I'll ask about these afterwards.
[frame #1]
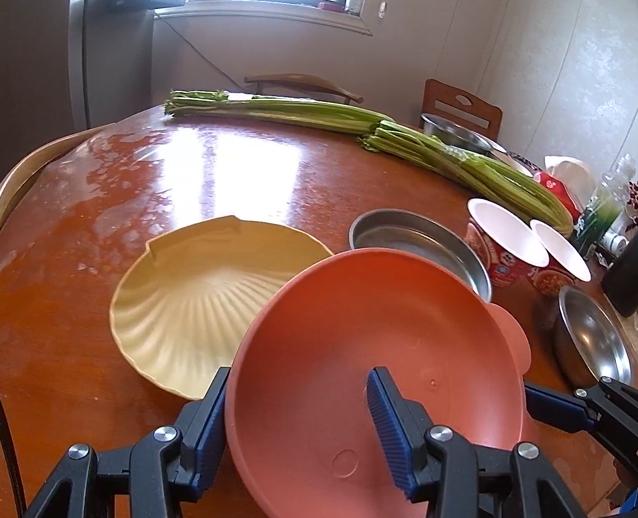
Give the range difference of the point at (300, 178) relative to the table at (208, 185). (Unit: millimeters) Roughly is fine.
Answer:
48
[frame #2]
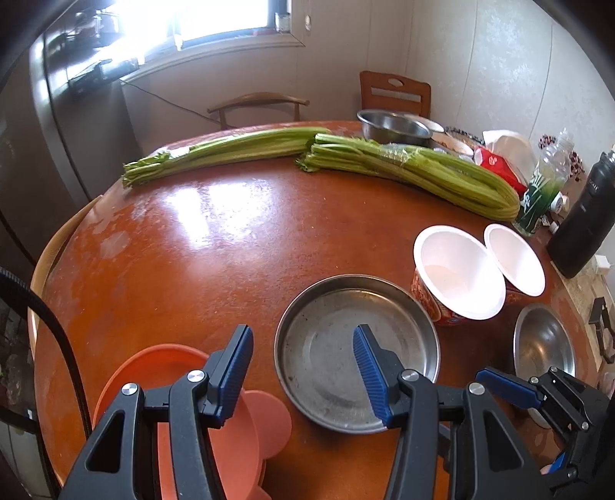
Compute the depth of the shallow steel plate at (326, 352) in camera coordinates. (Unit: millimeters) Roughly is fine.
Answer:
191
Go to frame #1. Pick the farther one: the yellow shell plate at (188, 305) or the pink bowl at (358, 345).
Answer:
yellow shell plate
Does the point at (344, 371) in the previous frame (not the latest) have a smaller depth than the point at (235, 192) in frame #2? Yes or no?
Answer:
yes
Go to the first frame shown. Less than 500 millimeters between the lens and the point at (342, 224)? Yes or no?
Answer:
yes
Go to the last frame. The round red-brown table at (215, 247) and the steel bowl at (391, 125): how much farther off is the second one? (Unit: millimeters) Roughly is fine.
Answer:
171
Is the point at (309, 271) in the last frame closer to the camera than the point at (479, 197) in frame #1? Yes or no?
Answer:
yes
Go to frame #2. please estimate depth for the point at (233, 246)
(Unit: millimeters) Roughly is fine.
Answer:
265
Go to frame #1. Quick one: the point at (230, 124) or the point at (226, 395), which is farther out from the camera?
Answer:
point at (230, 124)
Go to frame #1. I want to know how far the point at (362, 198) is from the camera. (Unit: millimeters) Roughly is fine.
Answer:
356
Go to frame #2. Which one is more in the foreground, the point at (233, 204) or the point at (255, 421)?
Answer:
point at (255, 421)
